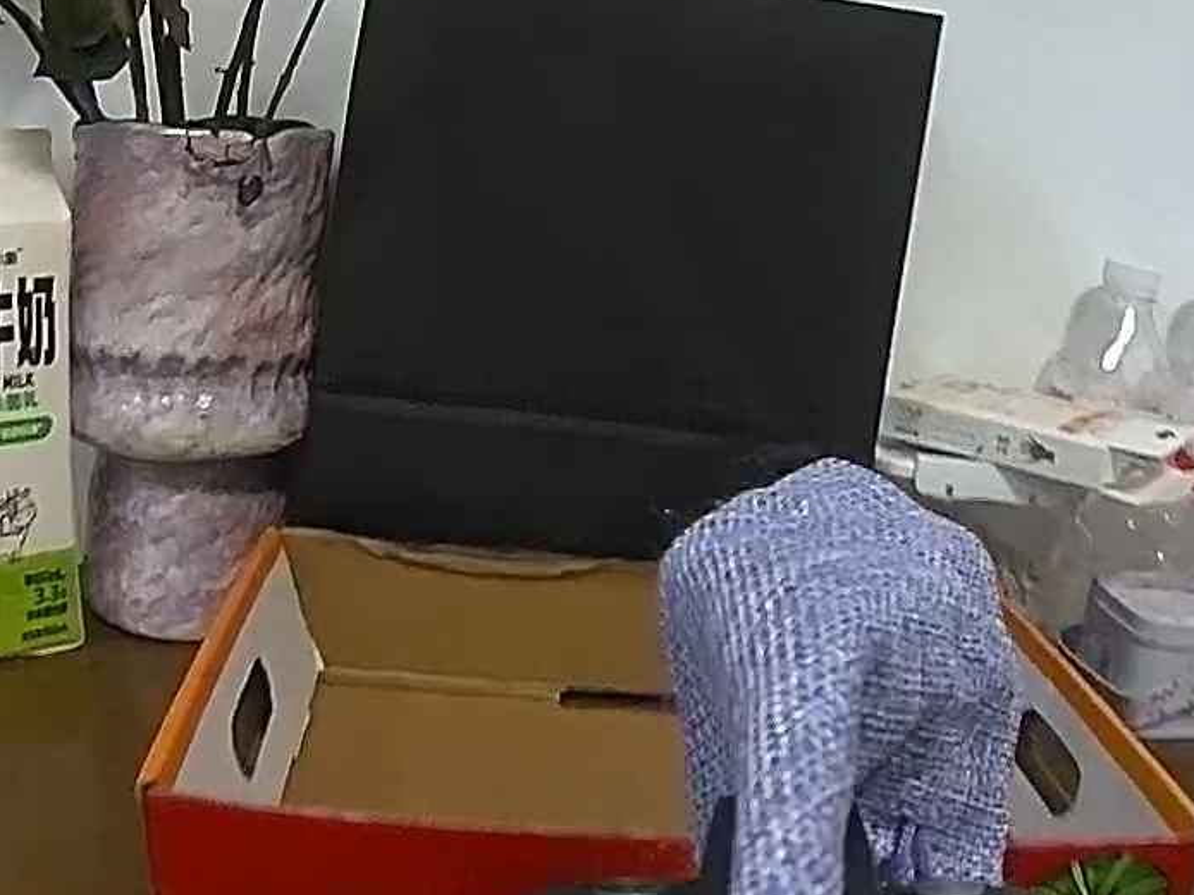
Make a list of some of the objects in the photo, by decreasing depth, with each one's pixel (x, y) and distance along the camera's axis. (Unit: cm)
clear plastic bottle: [1110, 351]; 68.5 cm
marble flower vase: [193, 293]; 50.3 cm

